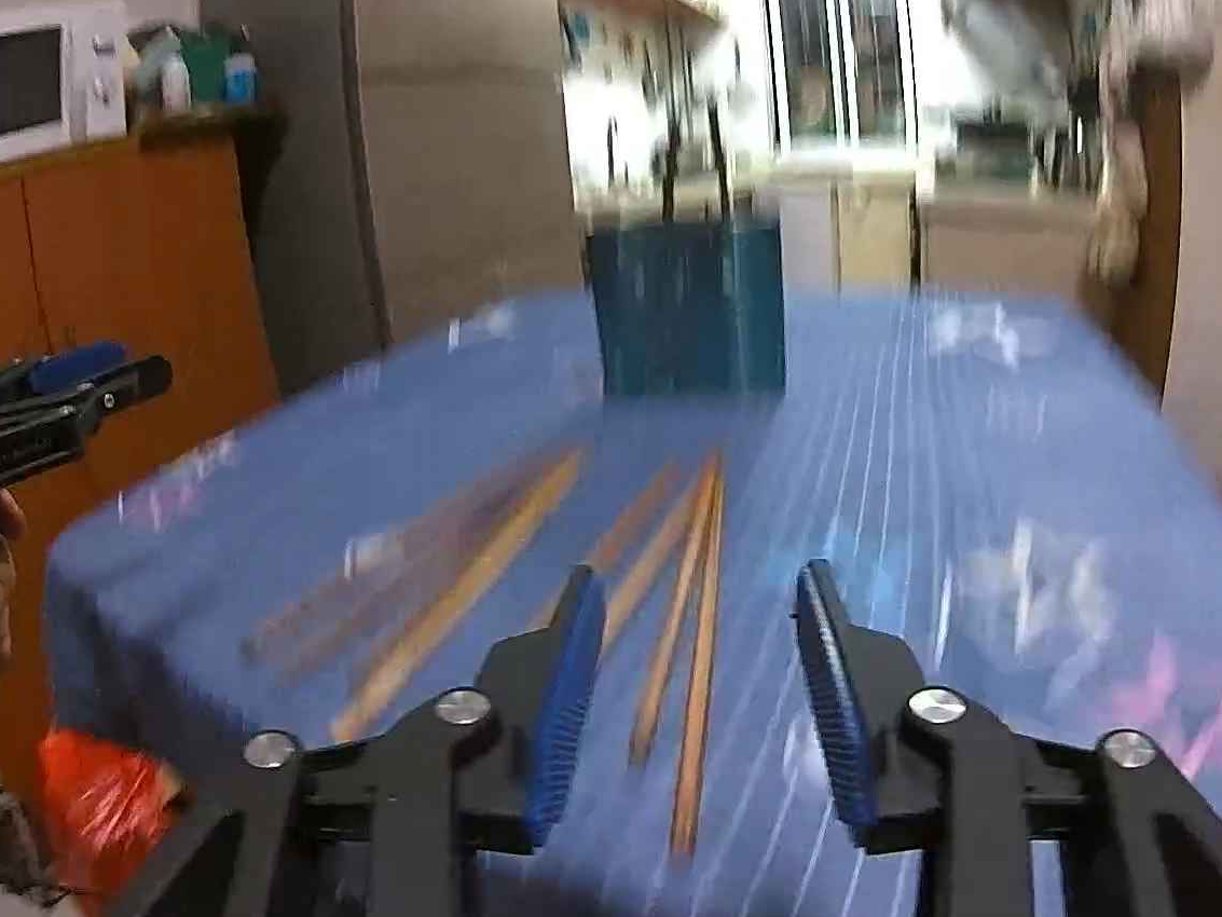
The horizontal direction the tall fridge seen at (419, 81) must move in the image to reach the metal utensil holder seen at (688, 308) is right.
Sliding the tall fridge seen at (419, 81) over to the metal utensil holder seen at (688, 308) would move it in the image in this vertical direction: down.
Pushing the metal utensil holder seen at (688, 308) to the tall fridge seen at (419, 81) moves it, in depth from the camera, farther
